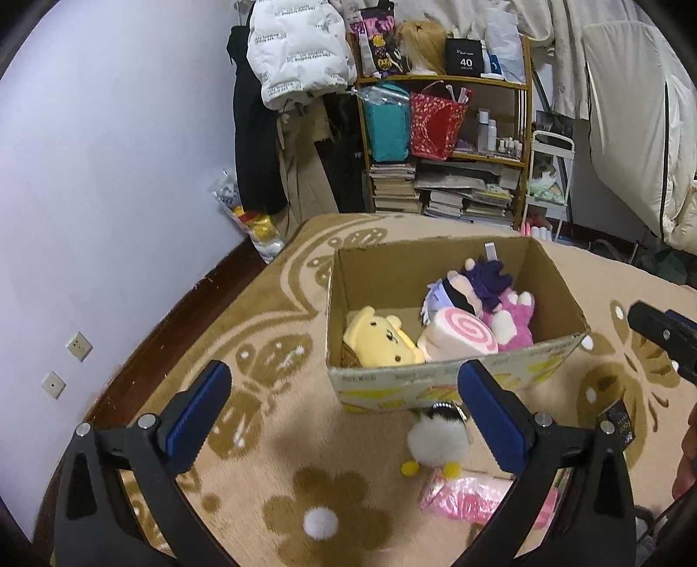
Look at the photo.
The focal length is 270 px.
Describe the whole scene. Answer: An open cardboard box holding several plush toys sits on a beige and brown floral blanket, with a fluffy toy and a shiny pink pack in front of it. Behind it are a shelf with bags, bottles and stacked books or magazines, along with hanging clothes and covers. Black gripper fingers with blue pads reach in from the bottom of the view.
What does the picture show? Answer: A gripper is positioned in front of an open cardboard box of plush toys on a floral blanket in a cluttered room.
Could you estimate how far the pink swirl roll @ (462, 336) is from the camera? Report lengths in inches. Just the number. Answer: 9.3
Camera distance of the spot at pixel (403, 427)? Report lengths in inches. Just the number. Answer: 9.7
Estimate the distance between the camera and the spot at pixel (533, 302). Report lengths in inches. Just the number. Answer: 10.0
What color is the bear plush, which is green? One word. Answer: Yellow
